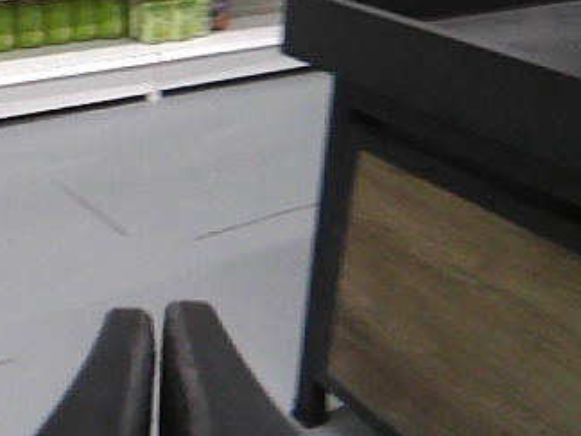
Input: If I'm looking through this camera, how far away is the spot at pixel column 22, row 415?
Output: ~1.512m
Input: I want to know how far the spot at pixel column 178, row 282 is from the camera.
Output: ~1.960m
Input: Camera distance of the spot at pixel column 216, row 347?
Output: ~0.119m
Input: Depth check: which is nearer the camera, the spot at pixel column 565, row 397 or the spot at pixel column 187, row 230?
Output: the spot at pixel column 565, row 397
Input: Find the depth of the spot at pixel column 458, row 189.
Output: ~1.195m
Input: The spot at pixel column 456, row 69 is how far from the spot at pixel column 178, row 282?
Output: ~1.042m
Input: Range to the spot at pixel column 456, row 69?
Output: ~1.070m
